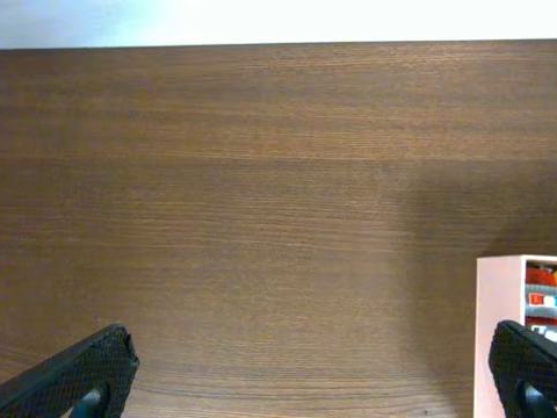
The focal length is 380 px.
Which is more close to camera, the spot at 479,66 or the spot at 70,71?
The spot at 479,66 is closer.
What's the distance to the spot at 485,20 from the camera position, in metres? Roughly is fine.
0.40 metres from the camera.
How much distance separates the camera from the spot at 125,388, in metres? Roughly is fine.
Depth: 0.10 metres.
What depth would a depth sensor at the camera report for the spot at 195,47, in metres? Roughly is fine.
The depth is 0.49 metres.
